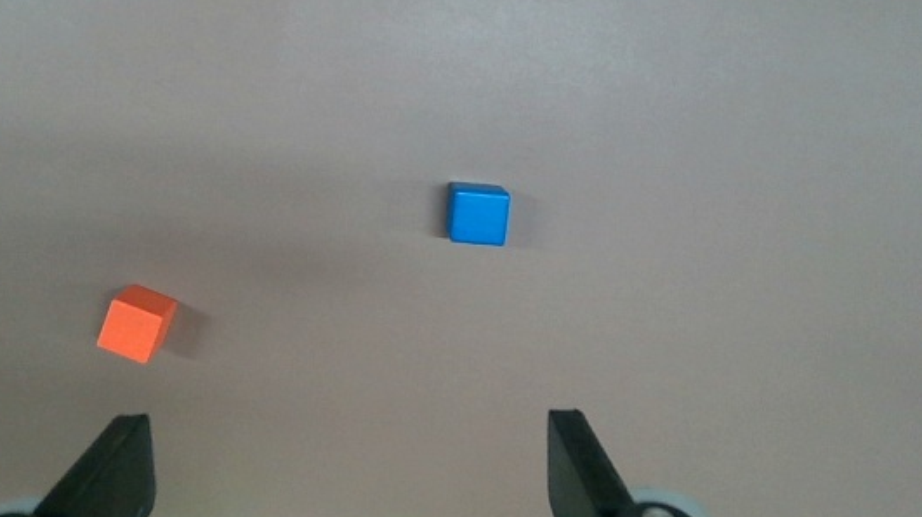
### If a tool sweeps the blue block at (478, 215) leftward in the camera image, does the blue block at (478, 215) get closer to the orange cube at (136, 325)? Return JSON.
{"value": "yes"}

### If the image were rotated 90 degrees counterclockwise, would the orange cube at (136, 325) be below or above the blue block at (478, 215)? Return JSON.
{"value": "below"}

